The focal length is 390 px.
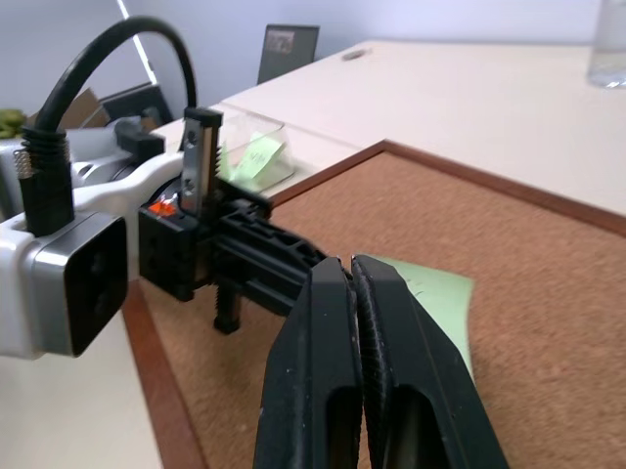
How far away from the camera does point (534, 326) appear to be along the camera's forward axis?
0.190 meters

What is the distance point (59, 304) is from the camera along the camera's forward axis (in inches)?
4.92

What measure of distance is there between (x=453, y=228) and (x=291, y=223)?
126 millimetres

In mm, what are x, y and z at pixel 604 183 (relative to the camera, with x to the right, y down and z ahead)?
(226, -39, 285)

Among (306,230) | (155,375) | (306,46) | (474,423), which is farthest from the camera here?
(306,46)

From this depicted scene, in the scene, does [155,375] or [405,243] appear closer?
[155,375]

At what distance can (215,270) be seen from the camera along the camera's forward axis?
6.94 inches

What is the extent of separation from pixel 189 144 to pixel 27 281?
78 millimetres

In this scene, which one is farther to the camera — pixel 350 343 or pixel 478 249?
pixel 478 249

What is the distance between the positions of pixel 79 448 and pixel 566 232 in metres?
0.311

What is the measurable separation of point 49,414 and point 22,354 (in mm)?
133

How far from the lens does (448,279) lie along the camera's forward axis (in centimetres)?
16.5

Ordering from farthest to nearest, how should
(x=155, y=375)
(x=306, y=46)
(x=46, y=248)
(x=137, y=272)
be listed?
(x=306, y=46) > (x=155, y=375) > (x=137, y=272) > (x=46, y=248)

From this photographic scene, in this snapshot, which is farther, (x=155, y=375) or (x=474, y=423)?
(x=155, y=375)

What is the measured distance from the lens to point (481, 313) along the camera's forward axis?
0.203 meters

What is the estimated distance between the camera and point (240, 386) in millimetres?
201

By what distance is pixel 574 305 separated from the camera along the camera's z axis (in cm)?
19.4

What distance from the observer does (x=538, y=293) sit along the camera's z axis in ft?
0.673

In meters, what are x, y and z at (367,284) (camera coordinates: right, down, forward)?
(0.013, 0.010, 0.080)

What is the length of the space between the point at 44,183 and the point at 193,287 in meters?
0.071

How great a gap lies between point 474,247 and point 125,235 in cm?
20.3

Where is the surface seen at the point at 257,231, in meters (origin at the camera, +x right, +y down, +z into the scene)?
(-0.020, -0.002, 0.166)

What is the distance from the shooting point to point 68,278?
0.404 ft
